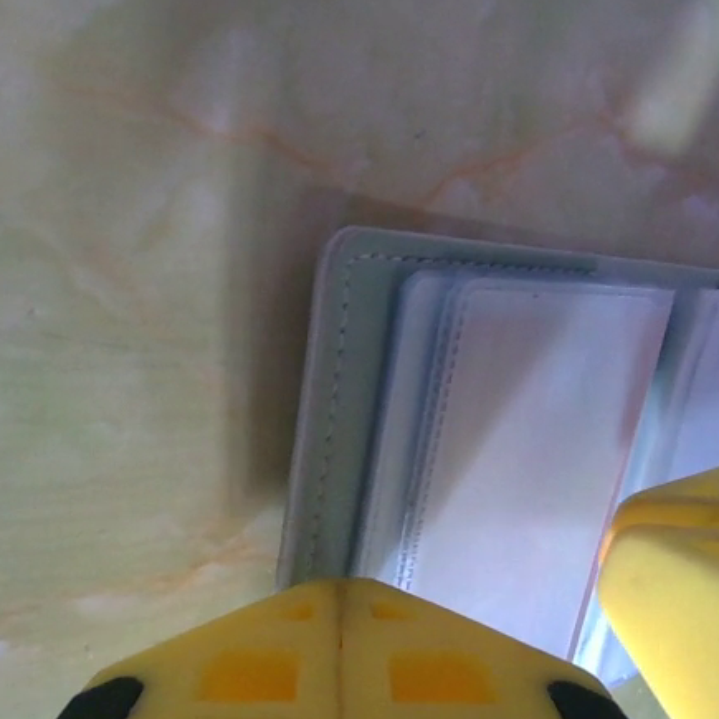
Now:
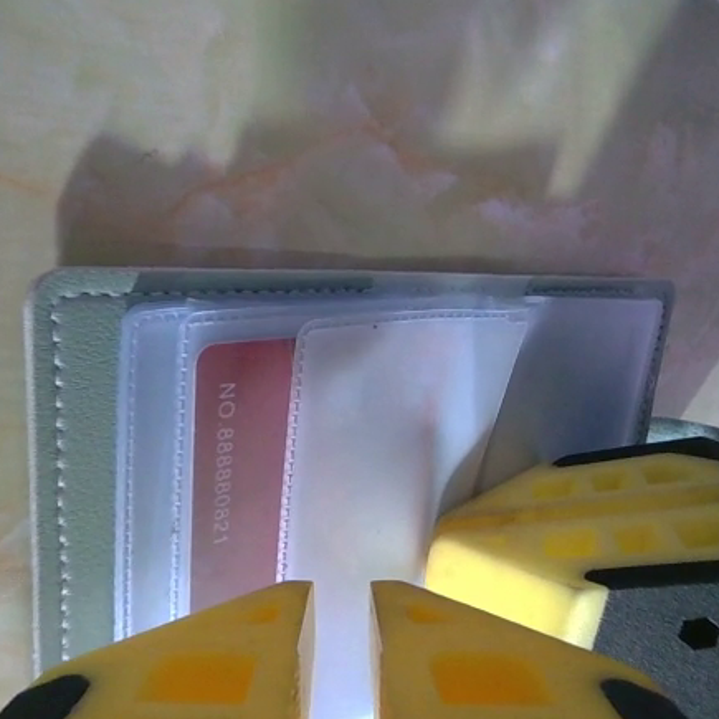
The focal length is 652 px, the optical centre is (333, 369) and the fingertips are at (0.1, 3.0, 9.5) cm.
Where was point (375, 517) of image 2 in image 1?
[571, 506]
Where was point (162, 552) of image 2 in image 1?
[398, 532]
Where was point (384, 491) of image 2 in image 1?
[582, 481]
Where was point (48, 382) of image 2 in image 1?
[332, 347]
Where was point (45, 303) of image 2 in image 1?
[341, 262]
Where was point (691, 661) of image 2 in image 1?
out of view
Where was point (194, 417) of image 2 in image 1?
[450, 388]
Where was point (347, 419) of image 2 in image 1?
[560, 398]
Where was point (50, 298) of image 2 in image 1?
[346, 258]
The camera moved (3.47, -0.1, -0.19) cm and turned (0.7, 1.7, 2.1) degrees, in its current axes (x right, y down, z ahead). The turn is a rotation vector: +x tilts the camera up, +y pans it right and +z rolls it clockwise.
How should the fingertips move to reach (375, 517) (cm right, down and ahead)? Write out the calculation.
In image 1: (571, 506)
Lens distortion: small
With the camera's turn undone = (571, 506) rotated by (-0.7, -1.7, -2.1) degrees = (555, 504)
Shift in x = 555 − 375 = 180 px
Pixels from centre = 555 − 333 = 222 px
Depth = (focal length × move right − pixels from centre × move ahead) / shift = (652 × 3.47 − 222 × (-0.19)) / 180 = (2262.44 − (-42.18)) / 180 = 2304.62 / 180 = 12.8 cm
Right of the camera = (x − centre x) × depth / focal length = (375 − 333) × 12.8 / 652 = 0.8 cm
Down from the camera = (y − centre y) × depth / focal length = (517 − 369) × 12.8 / 652 = 2.9 cm
From the fingertips = (right, down, depth) − fingertips = (0.8, 2.9, 12.8) − (0.1, 3.0, 9.5) = (0.7, -0.1, 3.3) cm
Between the fingers? no
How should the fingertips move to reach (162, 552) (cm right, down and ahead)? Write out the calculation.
In image 1: (398, 532)
Lens distortion: small
With the camera's turn undone = (398, 532) rotated by (-0.7, -1.7, -2.1) degrees = (385, 538)
Shift in x = 385 − 162 = 223 px
Pixels from centre = 385 − 333 = 52 px
Depth = (focal length × move right − pixels from centre × move ahead) / shift = (652 × 3.47 − 52 × (-0.19)) / 223 = (2262.44 − (-9.88)) / 223 = 2272.32 / 223 = 10.2 cm
Right of the camera = (x − centre x) × depth / focal length = (162 − 333) × 10.2 / 652 = -2.7 cm
Down from the camera = (y − centre y) × depth / focal length = (552 − 369) × 10.2 / 652 = 2.9 cm
From the fingertips = (right, down, depth) − fingertips = (-2.7, 2.9, 10.2) − (0.1, 3.0, 9.5) = (-2.8, -0.1, 0.7) cm
Between the fingers? maybe
